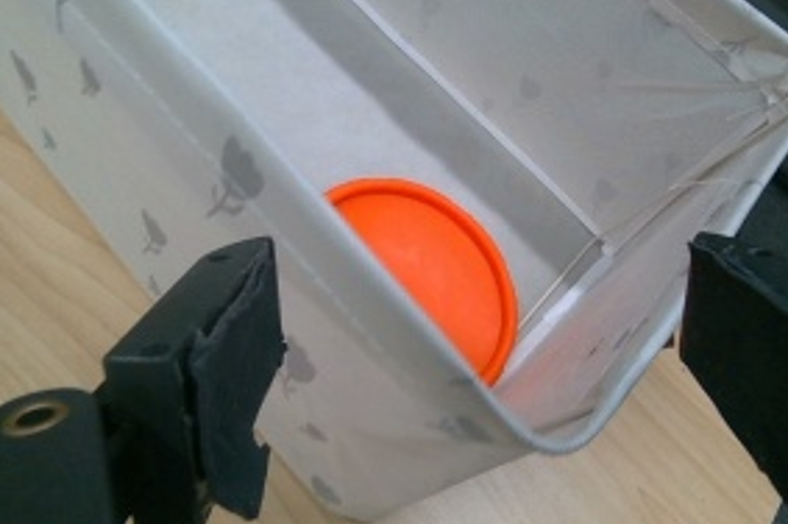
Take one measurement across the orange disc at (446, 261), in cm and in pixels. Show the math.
Real size ≈ 13.0 cm
Edge pixels: (375, 180), (514, 340)
Size in pixels = √((514 - 375)² + (340 - 180)²) = 212 px
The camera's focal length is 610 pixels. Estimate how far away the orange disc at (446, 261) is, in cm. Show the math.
Depth = focal length × real size / size in pixels = 610 × 13.0 / 212 = 37.4 cm
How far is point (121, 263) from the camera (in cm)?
33.2
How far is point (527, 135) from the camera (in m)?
0.459
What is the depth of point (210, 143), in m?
0.179
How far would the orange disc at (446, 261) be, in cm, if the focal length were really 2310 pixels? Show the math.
Depth = focal length × real size / size in pixels = 2310 × 13.0 / 212 = 141.7 cm
